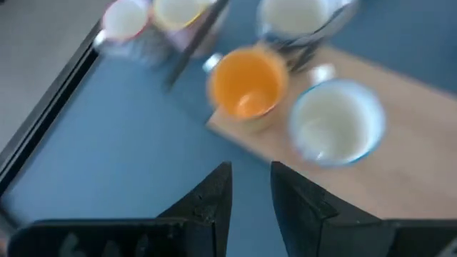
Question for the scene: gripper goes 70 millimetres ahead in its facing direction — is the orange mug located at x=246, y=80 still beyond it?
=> yes
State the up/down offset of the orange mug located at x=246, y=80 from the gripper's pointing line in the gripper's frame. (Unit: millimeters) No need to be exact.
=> You need 19 millimetres up.
